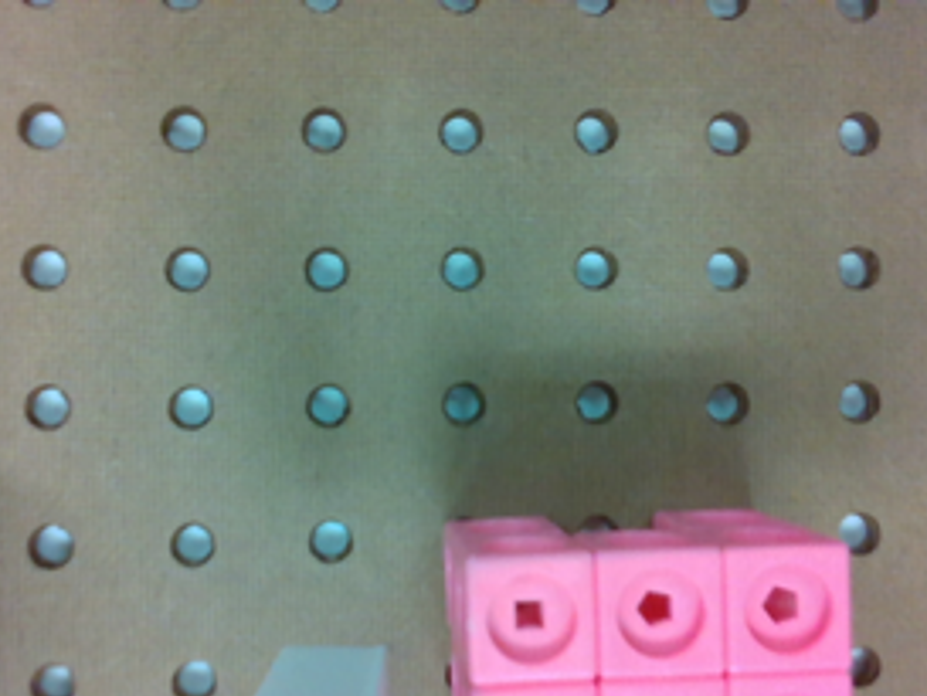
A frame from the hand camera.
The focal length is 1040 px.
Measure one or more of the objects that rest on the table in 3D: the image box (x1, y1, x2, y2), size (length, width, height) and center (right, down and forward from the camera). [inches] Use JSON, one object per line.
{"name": "pink plastic block", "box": [445, 523, 598, 686], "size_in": [0.8, 0.8, 1.6], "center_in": [0.3, 1.6, 6.9]}

